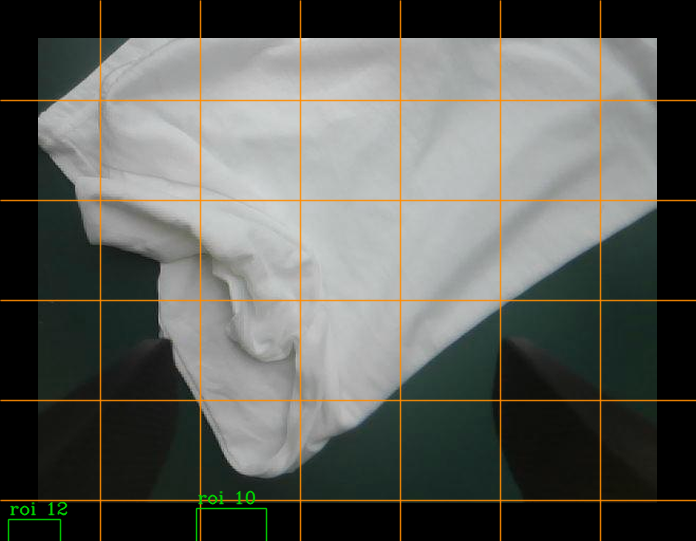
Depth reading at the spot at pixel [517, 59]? 37.8 cm.
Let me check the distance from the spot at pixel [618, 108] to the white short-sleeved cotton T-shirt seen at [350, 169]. 20.9 cm.
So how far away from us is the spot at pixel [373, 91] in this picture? 35.5 cm.
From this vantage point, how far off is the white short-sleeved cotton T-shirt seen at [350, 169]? 34.9 cm.
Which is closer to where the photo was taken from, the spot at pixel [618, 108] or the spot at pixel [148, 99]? The spot at pixel [148, 99].
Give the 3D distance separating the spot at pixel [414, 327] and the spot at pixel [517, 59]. 21.0 cm.
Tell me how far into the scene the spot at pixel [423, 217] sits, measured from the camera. 35.5 cm.
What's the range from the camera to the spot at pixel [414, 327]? 34.9 cm.
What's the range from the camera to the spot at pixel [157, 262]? 32.9 cm.
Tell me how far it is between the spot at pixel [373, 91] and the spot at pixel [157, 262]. 18.4 cm.
